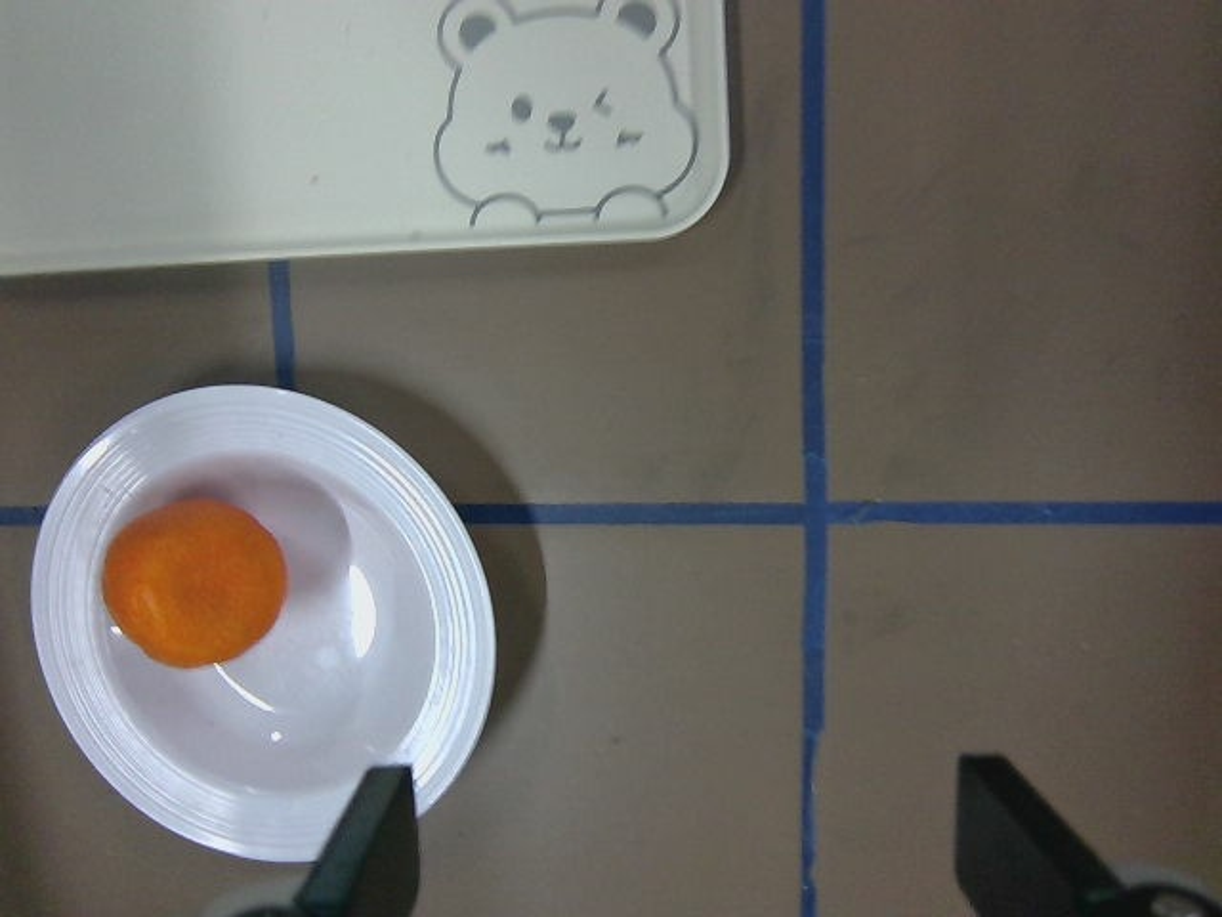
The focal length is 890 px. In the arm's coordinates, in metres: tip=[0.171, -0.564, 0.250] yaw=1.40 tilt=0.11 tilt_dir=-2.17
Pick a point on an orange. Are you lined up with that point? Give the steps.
Orange: at (193, 574)
Going straight down, the gripper lands at: (696, 547)
Offset right in the image ≈ -0.204 m
Offset up in the image ≈ 0.001 m
Image right, in the arm's axes = (cos(yaw), sin(yaw)) = (cos(1.40), sin(1.40)) = (0.170, 0.985)
Image up, in the arm's axes = (-sin(yaw), cos(yaw)) = (-0.985, 0.170)
Move = offset right × image right + offset up × image up = -0.204 × (0.170, 0.985) + 0.001 × (-0.985, 0.170) = (-0.036, -0.201) m
Target = tip + move = (0.171, -0.564) + (-0.036, -0.201) = (0.135, -0.765) m
Length of the move = √((-0.036)² + (-0.201)²) = 0.204 m
Lined up (within 0.02 m)? 0.204 ≥ 0.02, so no
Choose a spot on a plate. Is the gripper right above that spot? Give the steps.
Plate: at (243, 753)
Going straight down, the gripper lands at: (696, 547)
Offset right in the image ≈ -0.220 m
Offset up in the image ≈ -0.098 m
Image right, in the arm's axes = (cos(yaw), sin(yaw)) = (cos(1.40), sin(1.40)) = (0.170, 0.985)
Image up, in the arm's axes = (-sin(yaw), cos(yaw)) = (-0.985, 0.170)
Move = offset right × image right + offset up × image up = -0.220 × (0.170, 0.985) + (-0.098) × (-0.985, 0.170) = (0.059, -0.233) m
Target = tip + move = (0.171, -0.564) + (0.059, -0.233) = (0.230, -0.797) m
Length of the move = √(0.059² + (-0.233)²) = 0.240 m
Lined up (within 0.02 m)? 0.240 ≥ 0.02, so no
